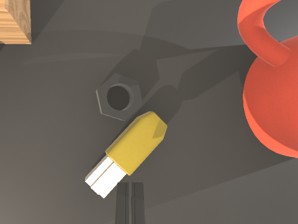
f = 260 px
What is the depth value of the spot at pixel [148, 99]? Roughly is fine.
129mm or so.
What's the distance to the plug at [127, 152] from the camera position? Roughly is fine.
The plug at [127, 152] sits about 113mm away.
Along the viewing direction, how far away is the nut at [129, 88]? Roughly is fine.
About 118mm from the camera.
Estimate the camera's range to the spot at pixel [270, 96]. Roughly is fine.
That's 123mm.
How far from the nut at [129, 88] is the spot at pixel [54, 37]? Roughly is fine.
~43mm
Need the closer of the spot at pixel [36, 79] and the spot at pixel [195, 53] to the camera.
The spot at pixel [36, 79].
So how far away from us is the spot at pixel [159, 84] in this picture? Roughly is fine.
It's roughly 131mm from the lens.
